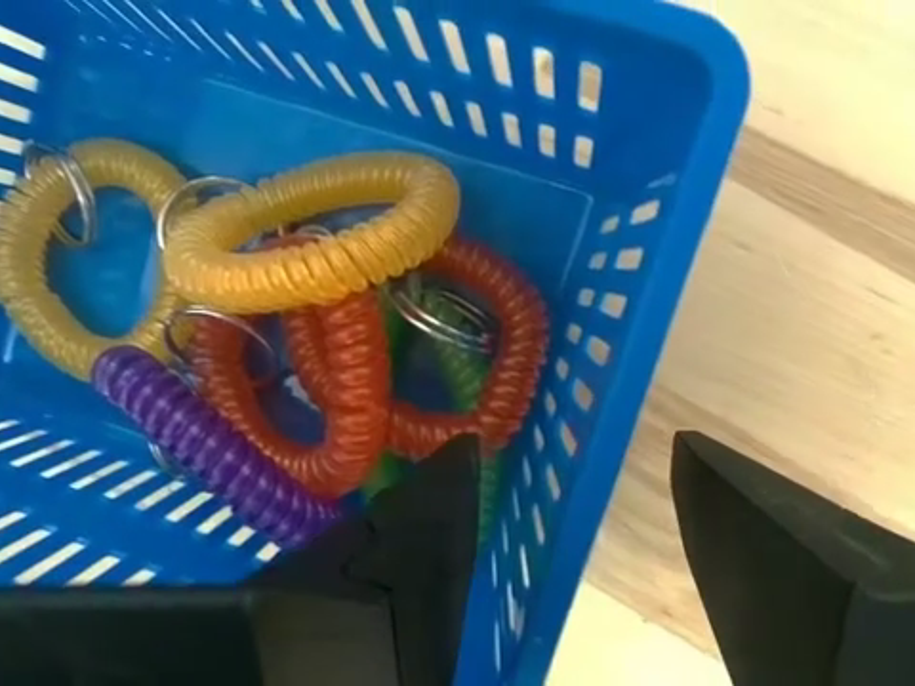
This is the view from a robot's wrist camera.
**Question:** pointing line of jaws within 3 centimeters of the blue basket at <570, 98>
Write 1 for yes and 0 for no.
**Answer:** 0

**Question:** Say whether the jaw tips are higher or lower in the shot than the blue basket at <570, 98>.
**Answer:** lower

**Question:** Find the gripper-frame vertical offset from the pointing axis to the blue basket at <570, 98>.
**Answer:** up 2.3 inches

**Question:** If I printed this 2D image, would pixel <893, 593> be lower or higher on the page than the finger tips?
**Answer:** lower

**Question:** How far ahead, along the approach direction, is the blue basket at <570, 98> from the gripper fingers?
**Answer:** 0.3 inches

